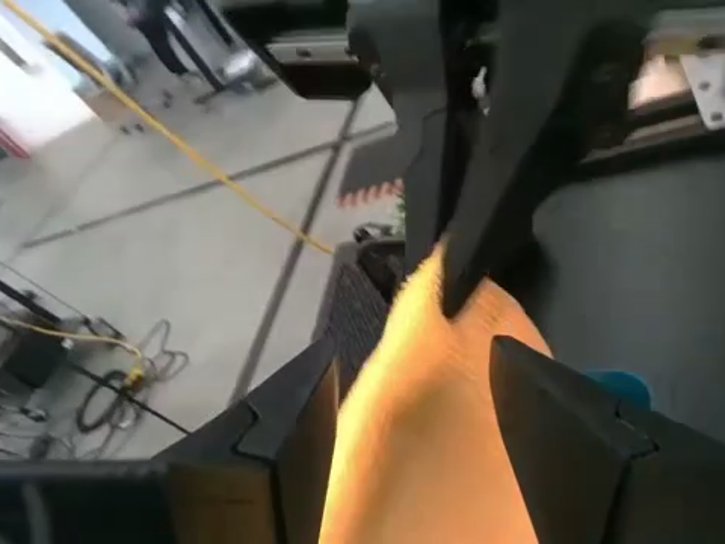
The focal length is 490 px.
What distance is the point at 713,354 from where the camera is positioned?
13.01 inches

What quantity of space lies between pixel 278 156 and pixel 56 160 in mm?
3778

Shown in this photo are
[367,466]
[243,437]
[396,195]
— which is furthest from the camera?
[396,195]

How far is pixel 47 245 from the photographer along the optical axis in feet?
13.502

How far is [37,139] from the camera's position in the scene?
5.423 m

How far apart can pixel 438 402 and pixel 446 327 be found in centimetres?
2.0

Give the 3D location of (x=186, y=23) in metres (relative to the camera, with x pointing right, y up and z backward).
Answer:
(-1.512, 2.137, -4.224)

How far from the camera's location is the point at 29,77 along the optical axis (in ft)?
17.056

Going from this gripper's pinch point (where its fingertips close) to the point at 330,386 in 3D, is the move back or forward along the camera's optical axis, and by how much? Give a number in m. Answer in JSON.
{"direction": "back", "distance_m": 0.021}

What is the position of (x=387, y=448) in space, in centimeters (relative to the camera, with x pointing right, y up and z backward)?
(0.6, -4.4, -12.2)

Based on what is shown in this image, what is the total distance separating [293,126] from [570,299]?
3.067 meters

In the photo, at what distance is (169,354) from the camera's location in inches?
88.41

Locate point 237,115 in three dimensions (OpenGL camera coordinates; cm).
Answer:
(-98.9, 124.1, -390.7)

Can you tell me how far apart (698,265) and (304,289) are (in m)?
1.779

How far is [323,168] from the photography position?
2.674 meters

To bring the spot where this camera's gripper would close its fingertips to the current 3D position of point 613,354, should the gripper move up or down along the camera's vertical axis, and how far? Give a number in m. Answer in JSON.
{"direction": "down", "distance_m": 0.042}

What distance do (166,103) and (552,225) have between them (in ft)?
17.680

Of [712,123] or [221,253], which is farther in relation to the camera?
[221,253]

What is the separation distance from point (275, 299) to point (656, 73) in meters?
1.772

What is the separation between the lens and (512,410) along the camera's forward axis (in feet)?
0.299

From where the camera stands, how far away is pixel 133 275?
9.692 ft

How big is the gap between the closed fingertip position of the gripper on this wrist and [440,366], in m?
0.020

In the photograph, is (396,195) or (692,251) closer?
(692,251)

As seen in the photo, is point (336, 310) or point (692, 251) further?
point (336, 310)

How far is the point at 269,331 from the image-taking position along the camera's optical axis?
200.5 cm

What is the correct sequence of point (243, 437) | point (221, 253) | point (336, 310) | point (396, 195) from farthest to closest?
1. point (221, 253)
2. point (396, 195)
3. point (336, 310)
4. point (243, 437)

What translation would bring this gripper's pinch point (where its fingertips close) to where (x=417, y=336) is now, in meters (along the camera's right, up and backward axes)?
(0.002, 0.004, -0.016)
